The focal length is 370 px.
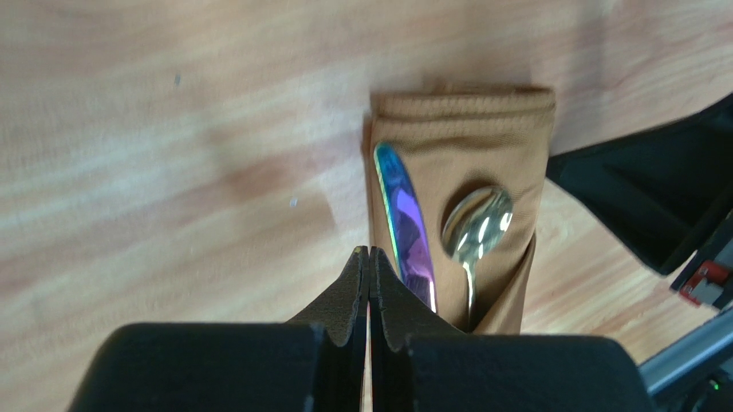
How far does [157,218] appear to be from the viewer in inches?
5.81

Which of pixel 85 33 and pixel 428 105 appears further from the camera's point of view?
pixel 428 105

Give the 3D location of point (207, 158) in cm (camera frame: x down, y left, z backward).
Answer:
(-2.0, 6.6, -14.7)

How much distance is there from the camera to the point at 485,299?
0.218m

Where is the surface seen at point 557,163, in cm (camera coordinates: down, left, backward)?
(-2.4, -9.8, -19.5)

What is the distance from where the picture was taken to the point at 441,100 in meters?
0.162

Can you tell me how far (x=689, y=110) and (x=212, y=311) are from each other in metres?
0.313

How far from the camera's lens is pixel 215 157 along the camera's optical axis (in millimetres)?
148

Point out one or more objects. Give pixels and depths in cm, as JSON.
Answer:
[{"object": "case", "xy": [508, 129], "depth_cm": 17.8}]

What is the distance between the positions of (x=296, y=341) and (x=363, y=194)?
0.478 ft

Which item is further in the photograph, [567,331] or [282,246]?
[567,331]

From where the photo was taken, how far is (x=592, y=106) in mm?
212

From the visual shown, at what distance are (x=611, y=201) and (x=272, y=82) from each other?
164 millimetres

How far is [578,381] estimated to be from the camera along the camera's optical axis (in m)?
0.030

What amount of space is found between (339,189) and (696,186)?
5.73 inches

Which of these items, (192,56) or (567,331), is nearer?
(192,56)

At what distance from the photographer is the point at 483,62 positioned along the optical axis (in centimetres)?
17.9

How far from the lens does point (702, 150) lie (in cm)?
14.0
